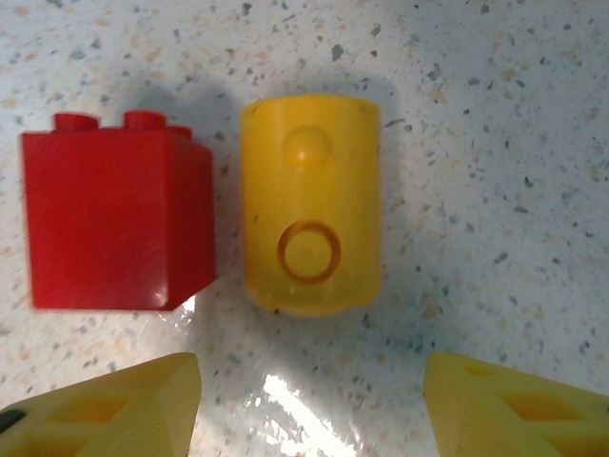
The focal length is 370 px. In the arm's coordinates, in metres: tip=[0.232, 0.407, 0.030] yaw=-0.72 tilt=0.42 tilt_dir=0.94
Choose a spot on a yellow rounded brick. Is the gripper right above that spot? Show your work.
Yellow rounded brick: at (309, 147)
Where the gripper would land: (313, 348)
Error right in the image ≈ 0.001 m
Error up in the image ≈ 0.052 m
Image right, in the arm's axes = (cos(yaw), sin(yaw)) = (cos(-0.72), sin(-0.72)) = (0.752, -0.659)
Image up, in the arm's axes = (-sin(yaw), cos(yaw)) = (0.659, 0.752)
Move = error right · image right + error up · image up = 0.001 · (0.752, -0.659) + 0.052 · (0.659, 0.752) = (0.035, 0.038) m
Target = tip + move = (0.232, 0.407) + (0.035, 0.038) = (0.267, 0.445) m
Distance to move = √(0.035² + 0.038²) = 0.052 m
Lined up (within 0.02 m)? 0.052 ≥ 0.02, so no
